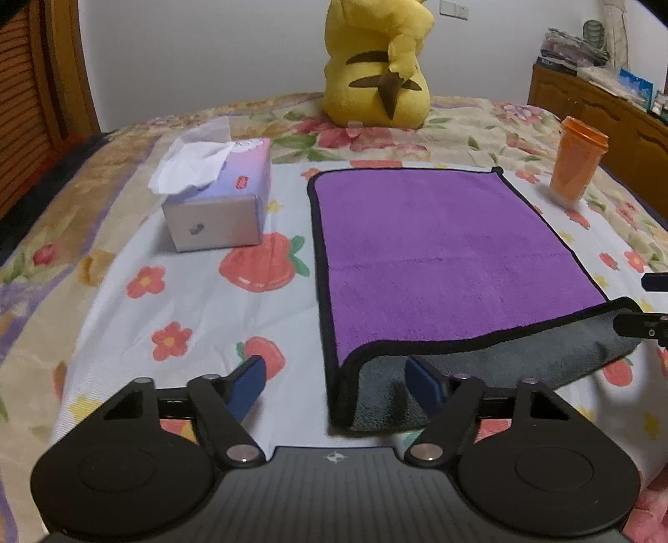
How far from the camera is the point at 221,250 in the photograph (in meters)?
0.279

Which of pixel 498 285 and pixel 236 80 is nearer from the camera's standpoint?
pixel 498 285

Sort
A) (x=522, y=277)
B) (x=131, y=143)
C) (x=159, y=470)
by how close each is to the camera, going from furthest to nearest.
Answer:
(x=131, y=143) > (x=522, y=277) > (x=159, y=470)

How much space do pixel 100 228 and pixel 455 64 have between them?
178.8 centimetres

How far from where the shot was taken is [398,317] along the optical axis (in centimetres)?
22.3

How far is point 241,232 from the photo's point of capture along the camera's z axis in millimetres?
272

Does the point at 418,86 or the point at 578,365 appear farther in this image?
the point at 418,86

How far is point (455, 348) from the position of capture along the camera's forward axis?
19.3 centimetres

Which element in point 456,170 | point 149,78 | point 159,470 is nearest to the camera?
point 159,470

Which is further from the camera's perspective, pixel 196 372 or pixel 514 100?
pixel 514 100

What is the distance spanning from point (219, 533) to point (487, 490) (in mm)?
48

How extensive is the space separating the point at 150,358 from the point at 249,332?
0.079 m

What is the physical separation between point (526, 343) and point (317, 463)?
0.198m

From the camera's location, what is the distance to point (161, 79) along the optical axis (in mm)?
1128

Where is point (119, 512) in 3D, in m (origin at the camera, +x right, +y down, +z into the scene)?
(-0.038, 0.039, 0.033)

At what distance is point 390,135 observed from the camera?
554 millimetres

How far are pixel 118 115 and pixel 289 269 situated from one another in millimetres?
1767

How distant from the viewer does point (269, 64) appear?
121.3cm

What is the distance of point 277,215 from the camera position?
1.053ft

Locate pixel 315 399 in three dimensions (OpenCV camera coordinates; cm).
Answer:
(-1.4, 6.8, 18.3)

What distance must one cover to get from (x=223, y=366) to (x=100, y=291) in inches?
6.41

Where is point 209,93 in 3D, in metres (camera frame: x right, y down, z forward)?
(-0.659, -1.001, 1.261)

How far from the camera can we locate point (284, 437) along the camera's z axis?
6.45 inches
